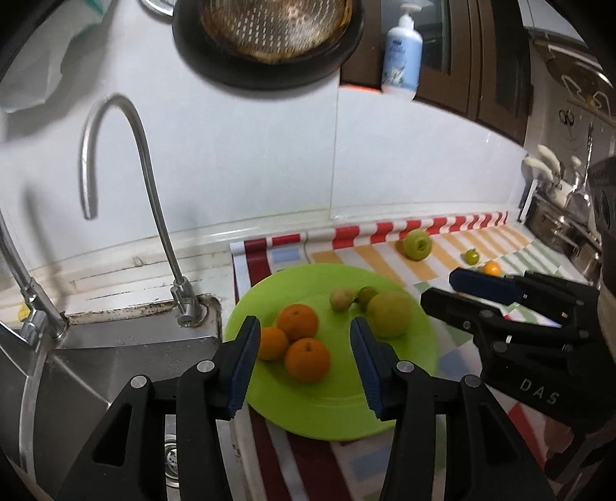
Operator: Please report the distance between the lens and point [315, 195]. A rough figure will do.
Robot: 34 centimeters
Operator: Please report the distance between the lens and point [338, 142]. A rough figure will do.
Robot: 29 centimeters
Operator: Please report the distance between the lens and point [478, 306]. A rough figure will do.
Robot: 10 centimeters
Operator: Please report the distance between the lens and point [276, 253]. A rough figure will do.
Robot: 35 centimeters
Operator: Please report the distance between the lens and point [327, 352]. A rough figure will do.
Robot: 19 centimeters
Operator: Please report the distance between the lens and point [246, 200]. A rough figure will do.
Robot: 31 centimeters
